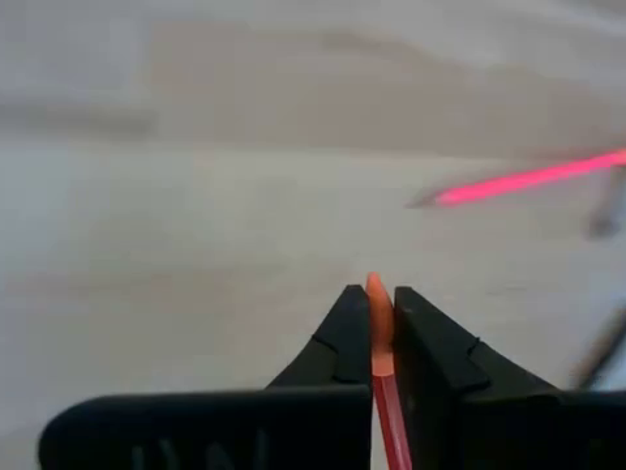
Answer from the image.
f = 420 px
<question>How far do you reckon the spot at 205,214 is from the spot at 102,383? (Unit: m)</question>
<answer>0.072</answer>
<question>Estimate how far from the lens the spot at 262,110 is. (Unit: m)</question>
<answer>0.176</answer>
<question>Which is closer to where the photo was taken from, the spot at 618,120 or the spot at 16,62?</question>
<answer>spot at 16,62</answer>
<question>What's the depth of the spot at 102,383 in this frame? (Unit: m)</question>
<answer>0.158</answer>
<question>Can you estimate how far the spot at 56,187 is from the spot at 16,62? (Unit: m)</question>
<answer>0.042</answer>
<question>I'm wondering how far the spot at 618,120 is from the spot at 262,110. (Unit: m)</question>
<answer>0.248</answer>
